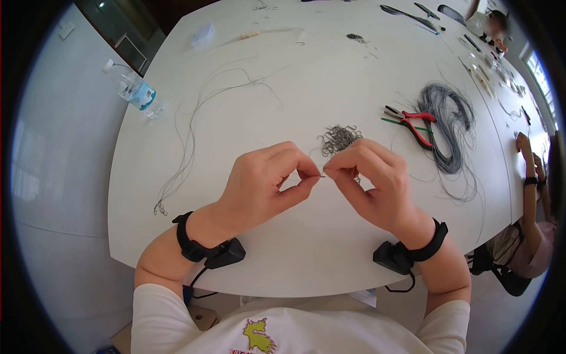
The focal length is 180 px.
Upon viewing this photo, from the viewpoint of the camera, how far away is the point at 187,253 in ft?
0.63

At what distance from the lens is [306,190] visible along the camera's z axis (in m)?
0.20

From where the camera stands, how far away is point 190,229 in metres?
0.20

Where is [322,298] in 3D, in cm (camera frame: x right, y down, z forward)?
(6.5, 22.7, 27.7)

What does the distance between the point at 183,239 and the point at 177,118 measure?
11.01 inches

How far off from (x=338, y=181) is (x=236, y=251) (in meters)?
0.17

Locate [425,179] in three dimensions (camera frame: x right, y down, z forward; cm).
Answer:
(24.8, 0.6, 25.4)

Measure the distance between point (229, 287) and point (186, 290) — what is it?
0.94 m

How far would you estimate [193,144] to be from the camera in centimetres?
31.9

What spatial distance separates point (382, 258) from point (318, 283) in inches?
4.89

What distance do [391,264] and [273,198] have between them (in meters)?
0.19

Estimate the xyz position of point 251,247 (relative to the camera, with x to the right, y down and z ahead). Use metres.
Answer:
(-0.055, 0.109, 0.259)

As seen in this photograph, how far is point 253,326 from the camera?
0.594 feet

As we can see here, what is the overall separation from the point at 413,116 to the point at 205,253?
0.41 metres

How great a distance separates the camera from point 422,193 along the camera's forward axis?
24.9 centimetres

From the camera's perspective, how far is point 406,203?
0.482 feet

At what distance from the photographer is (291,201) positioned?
0.19m

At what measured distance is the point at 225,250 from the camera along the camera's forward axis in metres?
0.23
